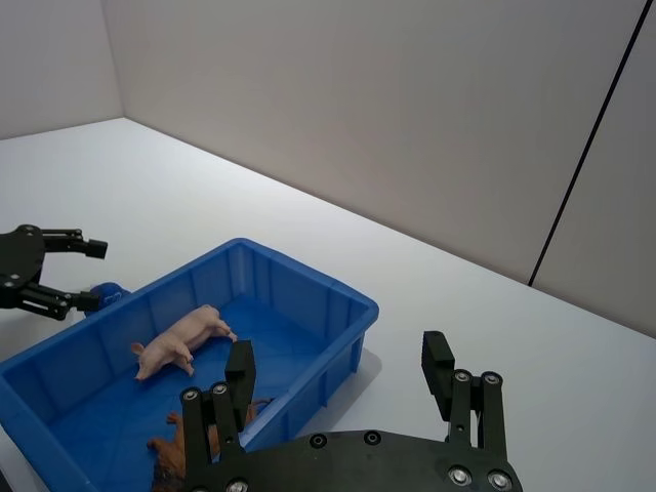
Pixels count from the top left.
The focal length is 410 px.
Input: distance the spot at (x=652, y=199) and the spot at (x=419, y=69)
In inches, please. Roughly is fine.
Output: It comes to 11 inches.
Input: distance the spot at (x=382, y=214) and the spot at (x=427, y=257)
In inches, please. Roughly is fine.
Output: It comes to 4 inches.
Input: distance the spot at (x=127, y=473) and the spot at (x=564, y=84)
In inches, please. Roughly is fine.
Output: It comes to 20 inches.
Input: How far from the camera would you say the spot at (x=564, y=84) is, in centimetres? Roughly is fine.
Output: The camera is 40 centimetres from the spot at (x=564, y=84).
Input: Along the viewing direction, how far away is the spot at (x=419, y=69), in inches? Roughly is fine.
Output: The depth is 19 inches.
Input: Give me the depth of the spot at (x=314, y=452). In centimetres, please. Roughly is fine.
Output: Looks like 11 centimetres.
